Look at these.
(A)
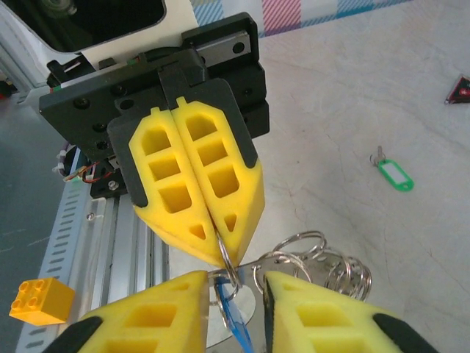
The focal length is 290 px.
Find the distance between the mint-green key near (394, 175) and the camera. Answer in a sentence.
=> The camera is 33.2 cm from the mint-green key near (394, 175).
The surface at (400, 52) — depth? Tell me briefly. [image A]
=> 49.7 cm.
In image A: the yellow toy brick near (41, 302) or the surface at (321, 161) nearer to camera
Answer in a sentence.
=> The yellow toy brick near (41, 302) is nearer the lens.
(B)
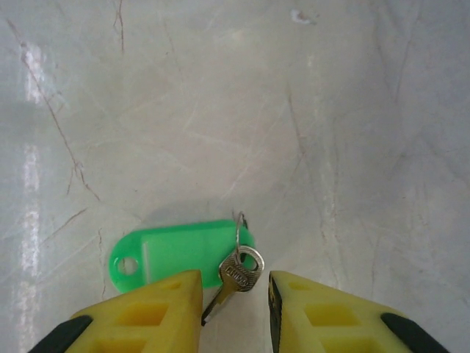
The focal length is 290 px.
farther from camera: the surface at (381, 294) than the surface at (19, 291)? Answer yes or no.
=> Yes
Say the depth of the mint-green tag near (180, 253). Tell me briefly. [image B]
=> 9.5 cm.
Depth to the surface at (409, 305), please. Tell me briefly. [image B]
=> Close to 11.6 cm.
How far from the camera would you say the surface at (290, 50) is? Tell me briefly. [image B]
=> Around 11.5 cm.
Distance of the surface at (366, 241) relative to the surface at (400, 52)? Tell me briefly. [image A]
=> Roughly 38.3 cm.
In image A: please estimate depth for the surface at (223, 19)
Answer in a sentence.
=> It's 13.8 cm away.
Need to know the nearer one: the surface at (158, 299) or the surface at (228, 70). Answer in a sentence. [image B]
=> The surface at (158, 299) is nearer the lens.
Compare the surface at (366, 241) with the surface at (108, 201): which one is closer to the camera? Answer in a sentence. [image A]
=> That would be the surface at (366, 241).
